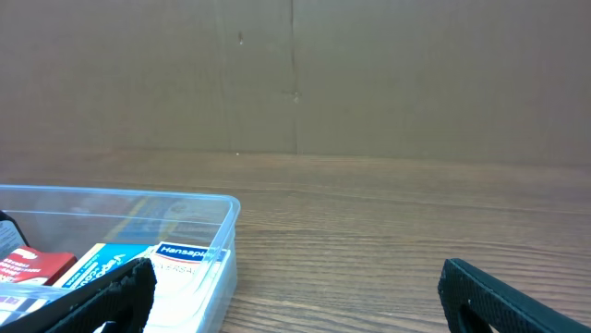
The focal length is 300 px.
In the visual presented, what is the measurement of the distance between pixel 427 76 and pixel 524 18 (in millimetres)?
163

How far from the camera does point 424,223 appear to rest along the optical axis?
417 mm

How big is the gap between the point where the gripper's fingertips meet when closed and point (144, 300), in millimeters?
46

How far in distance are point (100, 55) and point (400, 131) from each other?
0.635 m

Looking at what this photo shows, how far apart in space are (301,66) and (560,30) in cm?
42.0

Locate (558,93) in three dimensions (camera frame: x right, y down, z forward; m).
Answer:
(0.458, -0.123, 0.512)

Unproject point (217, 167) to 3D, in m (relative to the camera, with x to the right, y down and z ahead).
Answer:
(-0.151, 0.005, 0.600)

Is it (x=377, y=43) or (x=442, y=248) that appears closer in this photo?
(x=442, y=248)

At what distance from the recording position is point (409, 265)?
1.138ft

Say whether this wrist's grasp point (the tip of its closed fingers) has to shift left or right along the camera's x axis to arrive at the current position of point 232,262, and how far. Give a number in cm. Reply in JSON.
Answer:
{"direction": "left", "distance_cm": 6.3}

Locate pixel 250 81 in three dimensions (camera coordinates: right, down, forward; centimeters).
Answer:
(-8.3, -16.5, 59.2)

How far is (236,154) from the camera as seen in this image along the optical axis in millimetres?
660

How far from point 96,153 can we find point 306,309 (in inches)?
25.16

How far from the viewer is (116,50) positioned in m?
0.608

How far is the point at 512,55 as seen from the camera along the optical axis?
1.639ft

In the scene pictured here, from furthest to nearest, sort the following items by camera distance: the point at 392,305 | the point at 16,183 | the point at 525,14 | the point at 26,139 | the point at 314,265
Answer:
the point at 26,139 → the point at 16,183 → the point at 525,14 → the point at 314,265 → the point at 392,305

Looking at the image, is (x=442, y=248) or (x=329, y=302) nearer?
(x=329, y=302)

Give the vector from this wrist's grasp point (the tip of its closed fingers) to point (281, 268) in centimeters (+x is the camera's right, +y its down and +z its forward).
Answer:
(-1.3, 8.6, 25.6)

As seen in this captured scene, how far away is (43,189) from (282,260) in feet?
0.938

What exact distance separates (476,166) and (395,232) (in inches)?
10.98

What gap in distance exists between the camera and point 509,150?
566 millimetres

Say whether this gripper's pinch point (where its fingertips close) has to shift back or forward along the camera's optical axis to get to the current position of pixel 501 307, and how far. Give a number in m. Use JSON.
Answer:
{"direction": "back", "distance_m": 0.029}

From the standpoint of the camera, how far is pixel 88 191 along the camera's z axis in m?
0.331

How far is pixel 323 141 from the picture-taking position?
0.620 m

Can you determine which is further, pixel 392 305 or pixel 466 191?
pixel 466 191

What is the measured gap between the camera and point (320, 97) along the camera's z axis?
0.582m

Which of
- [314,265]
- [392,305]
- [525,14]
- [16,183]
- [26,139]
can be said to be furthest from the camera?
[26,139]
